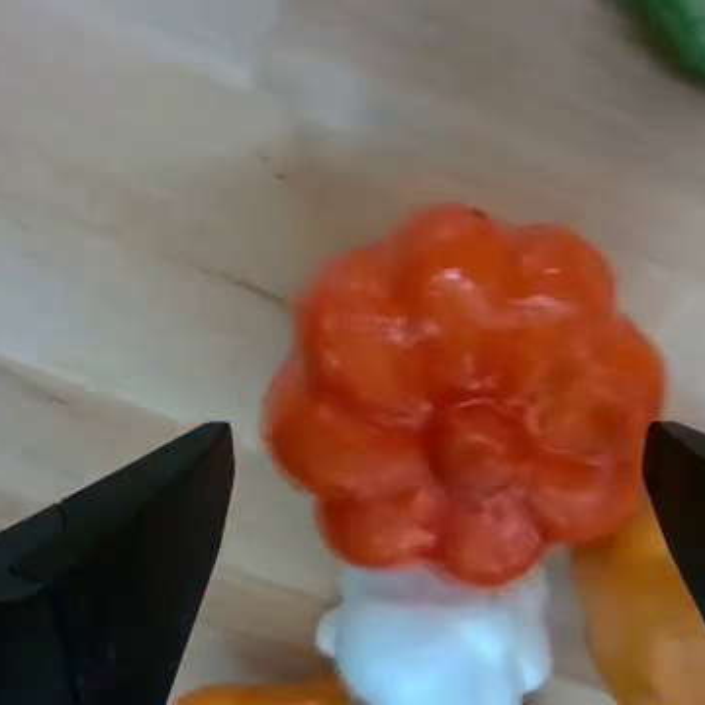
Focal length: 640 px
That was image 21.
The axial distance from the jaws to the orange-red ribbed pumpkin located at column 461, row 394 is 0.9 cm.
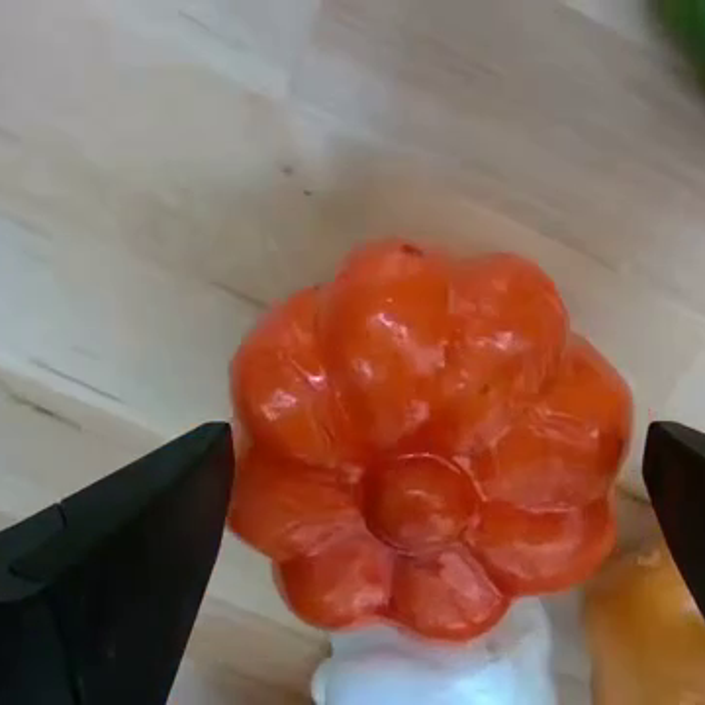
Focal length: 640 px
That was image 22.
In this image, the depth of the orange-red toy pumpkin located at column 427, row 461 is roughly 10.2 cm.
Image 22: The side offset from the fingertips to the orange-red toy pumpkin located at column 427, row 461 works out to 0.5 cm to the left.
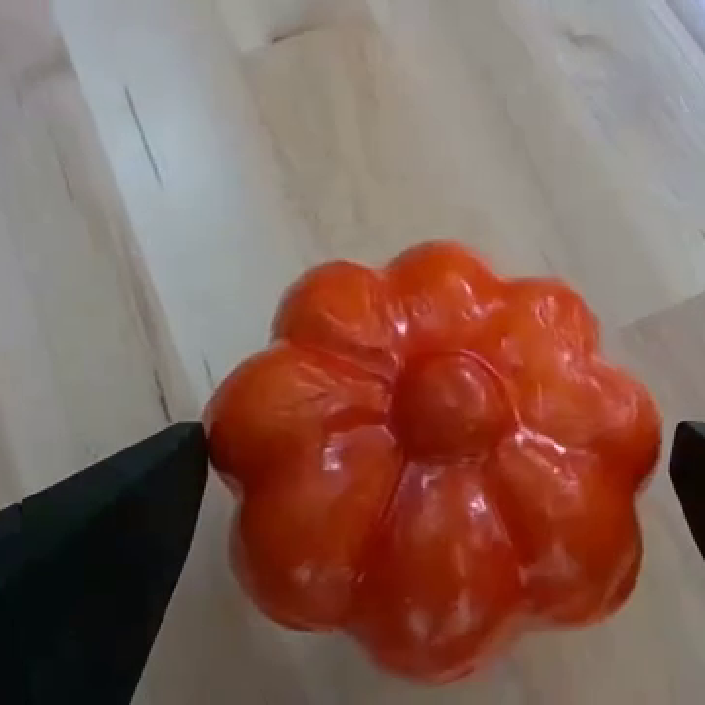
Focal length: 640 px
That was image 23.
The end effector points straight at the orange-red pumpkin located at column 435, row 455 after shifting 0.4 cm to the left and 0.5 cm up.
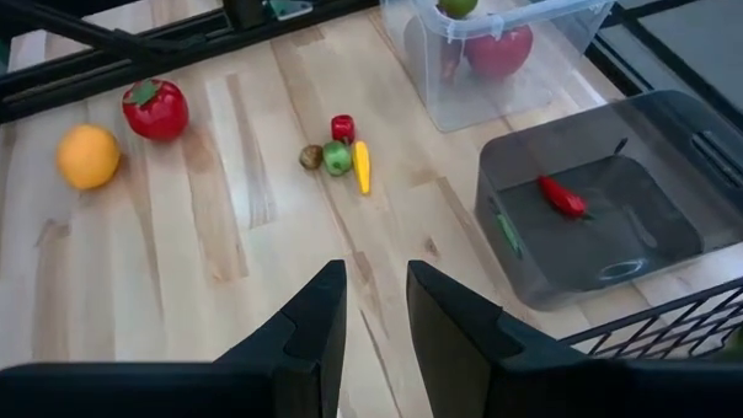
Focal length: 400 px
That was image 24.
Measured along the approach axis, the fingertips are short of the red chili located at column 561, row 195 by 25.9 cm.
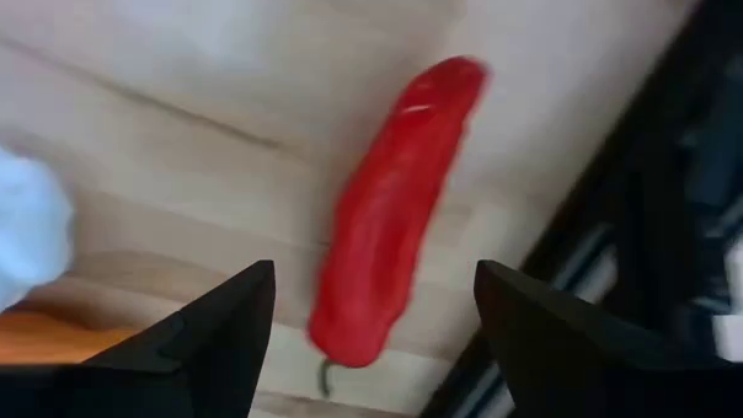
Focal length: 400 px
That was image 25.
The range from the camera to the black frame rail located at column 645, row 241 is 14.3 cm.
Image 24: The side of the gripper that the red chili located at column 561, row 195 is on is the right.
